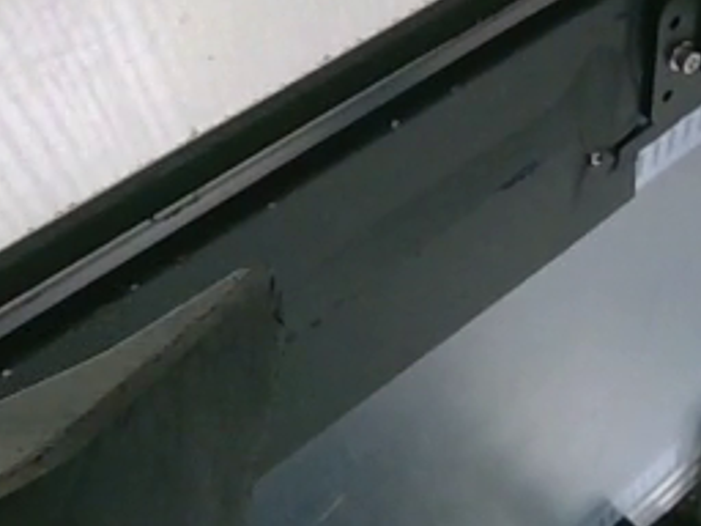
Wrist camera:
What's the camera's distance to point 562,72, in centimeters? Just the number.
39.0
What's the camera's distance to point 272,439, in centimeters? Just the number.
41.3
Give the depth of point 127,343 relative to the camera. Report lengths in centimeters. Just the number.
11.9
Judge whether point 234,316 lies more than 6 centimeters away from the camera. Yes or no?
yes
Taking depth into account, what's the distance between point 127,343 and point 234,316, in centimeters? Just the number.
1.7
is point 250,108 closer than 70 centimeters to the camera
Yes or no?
yes
